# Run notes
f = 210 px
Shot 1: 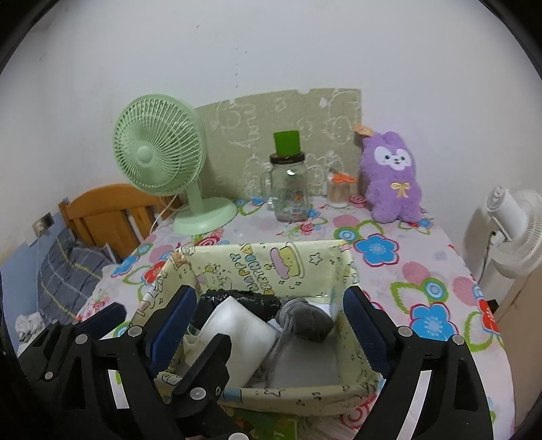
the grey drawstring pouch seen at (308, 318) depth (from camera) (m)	0.18
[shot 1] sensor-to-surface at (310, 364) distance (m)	0.18
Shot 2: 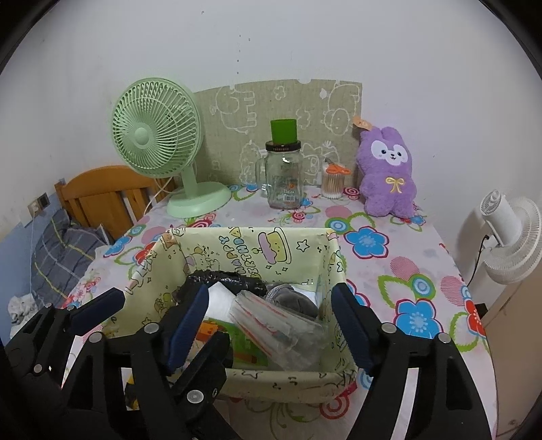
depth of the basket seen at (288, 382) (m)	0.09
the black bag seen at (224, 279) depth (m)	0.22
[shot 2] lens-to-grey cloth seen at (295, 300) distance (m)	0.19
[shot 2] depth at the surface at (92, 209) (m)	0.74
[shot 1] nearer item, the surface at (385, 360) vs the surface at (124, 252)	surface at (385, 360)
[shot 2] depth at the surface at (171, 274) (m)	0.22
